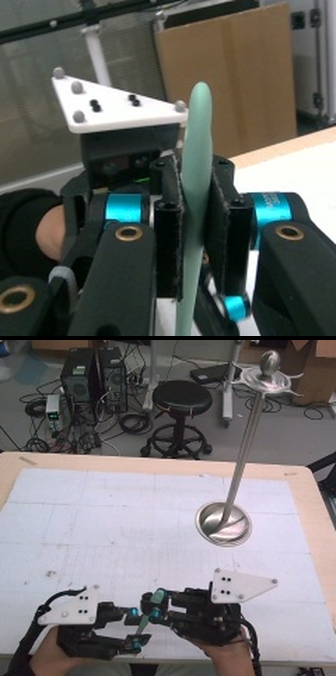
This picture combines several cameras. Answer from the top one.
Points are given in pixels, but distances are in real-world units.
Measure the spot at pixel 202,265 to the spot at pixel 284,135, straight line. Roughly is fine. about 2012 millimetres
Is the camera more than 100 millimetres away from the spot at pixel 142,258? nope
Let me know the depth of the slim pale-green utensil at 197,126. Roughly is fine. about 95 millimetres
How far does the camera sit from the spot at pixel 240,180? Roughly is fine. about 548 millimetres
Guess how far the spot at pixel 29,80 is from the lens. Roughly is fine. about 2336 millimetres
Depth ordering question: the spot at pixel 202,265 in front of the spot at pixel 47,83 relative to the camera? yep
